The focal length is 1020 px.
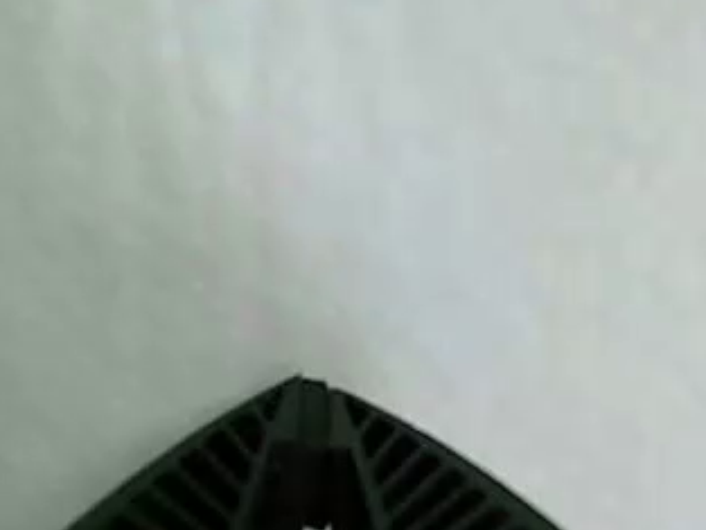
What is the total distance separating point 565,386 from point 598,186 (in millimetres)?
25

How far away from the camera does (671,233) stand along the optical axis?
0.119 m

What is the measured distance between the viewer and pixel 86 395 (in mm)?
133

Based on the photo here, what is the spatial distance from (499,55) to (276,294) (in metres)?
0.040

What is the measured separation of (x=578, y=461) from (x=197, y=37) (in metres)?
0.069

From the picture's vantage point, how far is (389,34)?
119mm

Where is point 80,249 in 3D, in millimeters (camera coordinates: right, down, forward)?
(-34, -2, 129)

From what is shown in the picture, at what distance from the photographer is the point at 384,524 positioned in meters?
0.100

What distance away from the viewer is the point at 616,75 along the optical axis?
117mm

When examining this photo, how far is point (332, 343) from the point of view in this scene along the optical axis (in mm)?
127

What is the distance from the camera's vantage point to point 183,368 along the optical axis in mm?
130

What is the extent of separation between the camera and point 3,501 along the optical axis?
0.137 meters

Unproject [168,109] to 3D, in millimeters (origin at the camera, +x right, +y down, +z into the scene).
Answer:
(-22, -19, 125)

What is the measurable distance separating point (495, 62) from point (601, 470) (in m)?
0.051

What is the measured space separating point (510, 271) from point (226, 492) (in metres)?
0.042

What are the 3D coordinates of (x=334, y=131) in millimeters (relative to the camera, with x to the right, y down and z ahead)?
(-2, -16, 122)

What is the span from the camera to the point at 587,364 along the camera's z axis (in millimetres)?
123

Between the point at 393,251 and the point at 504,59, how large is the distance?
2.6 centimetres
